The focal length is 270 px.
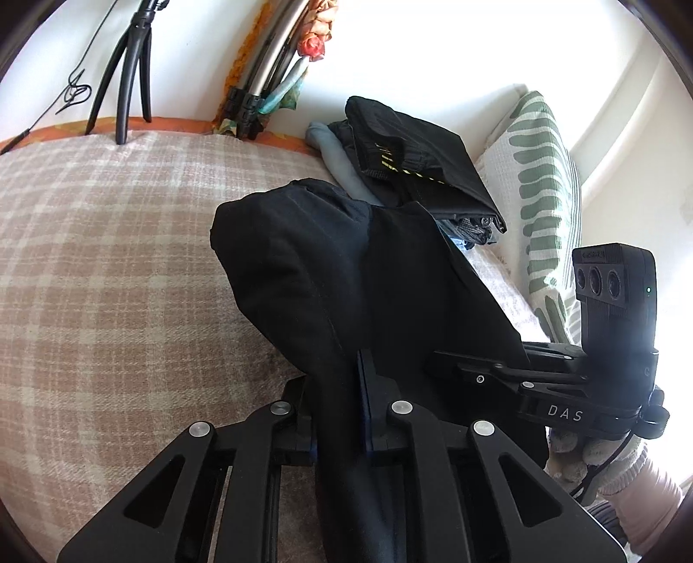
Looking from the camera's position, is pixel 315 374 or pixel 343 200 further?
pixel 343 200

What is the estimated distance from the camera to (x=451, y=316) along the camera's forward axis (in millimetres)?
161

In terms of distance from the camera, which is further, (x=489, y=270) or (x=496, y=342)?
(x=489, y=270)

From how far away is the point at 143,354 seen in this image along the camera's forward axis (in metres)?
0.114

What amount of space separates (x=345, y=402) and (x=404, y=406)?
25mm

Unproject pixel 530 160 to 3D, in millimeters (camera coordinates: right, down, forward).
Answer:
(443, -297, 460)

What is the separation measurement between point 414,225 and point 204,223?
6.52 inches

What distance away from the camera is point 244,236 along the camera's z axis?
108 mm

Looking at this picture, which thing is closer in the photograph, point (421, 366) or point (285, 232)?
point (285, 232)

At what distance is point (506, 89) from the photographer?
420 mm

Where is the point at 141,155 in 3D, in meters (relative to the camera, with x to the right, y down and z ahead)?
(-0.222, -0.145, 0.205)

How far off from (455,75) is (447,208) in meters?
0.384

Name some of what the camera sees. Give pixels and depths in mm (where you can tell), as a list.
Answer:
- plaid blanket (108, 238)
- green-striped pillow (541, 182): 450 mm

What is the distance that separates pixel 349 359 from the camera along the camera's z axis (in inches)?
4.47

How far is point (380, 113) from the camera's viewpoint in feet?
1.029

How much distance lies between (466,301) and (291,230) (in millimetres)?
115

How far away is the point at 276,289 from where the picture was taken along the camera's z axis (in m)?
0.104

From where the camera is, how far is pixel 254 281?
0.105 m
